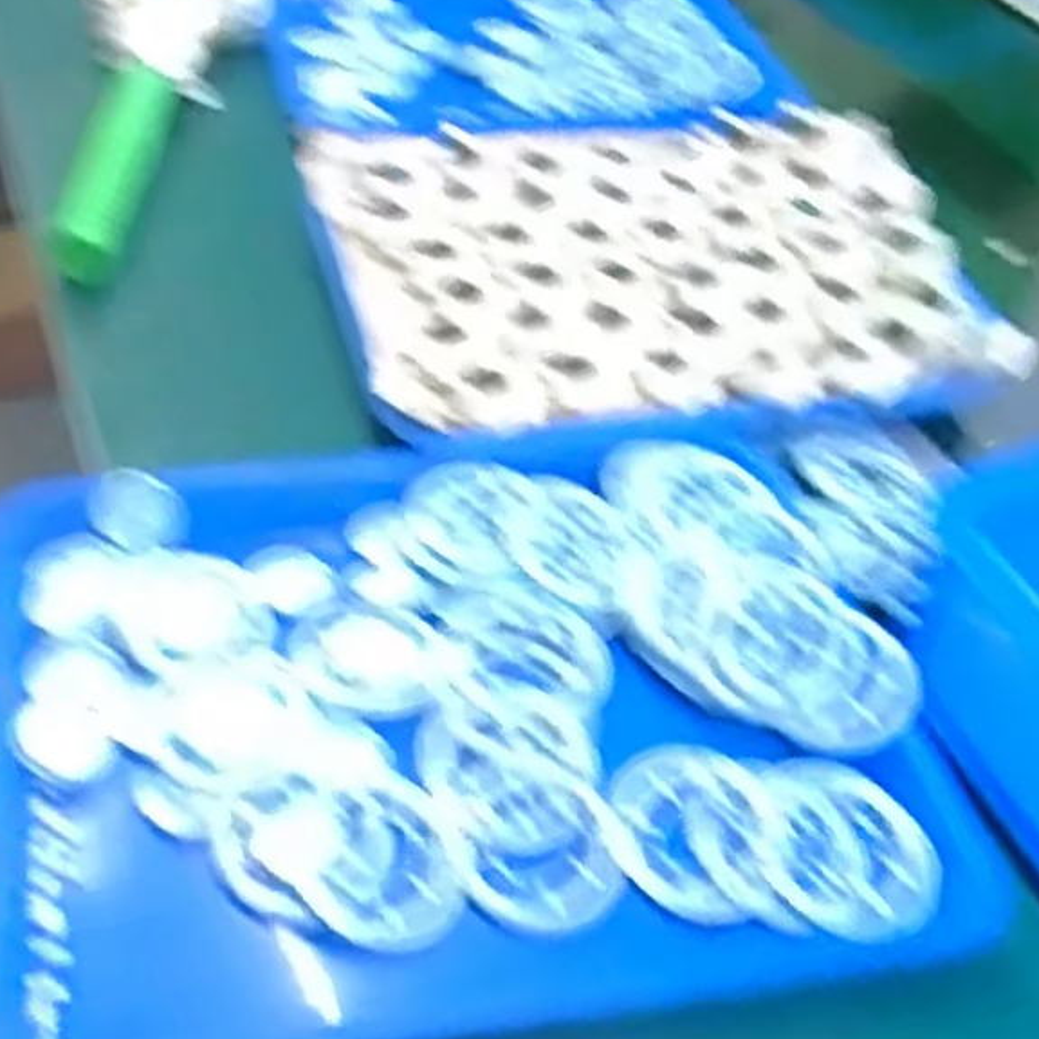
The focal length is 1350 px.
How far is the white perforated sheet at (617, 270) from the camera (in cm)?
70.7
